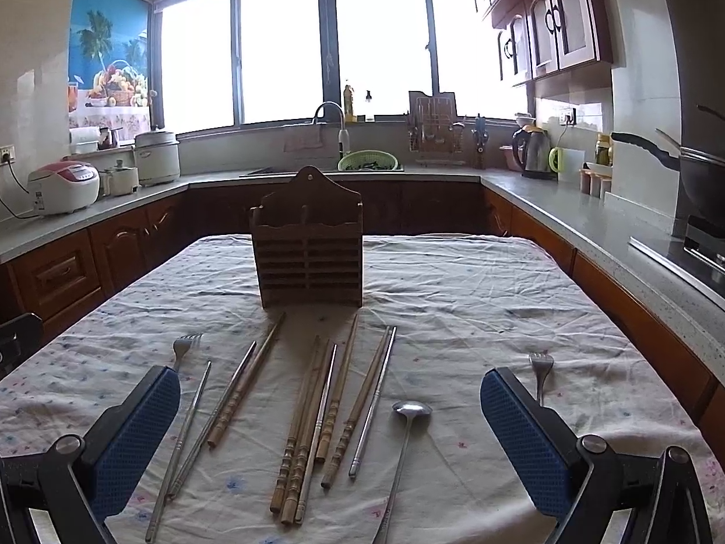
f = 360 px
Q: If the photo were rotated a quarter turn clockwise, would the rice cooker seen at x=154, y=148 end up nearer the bottom or top?
A) top B) bottom
A: A
Q: Which image half, right or left, should the arm drop a lid in so it shares a side with the rice cooker?
A) left B) right
A: A
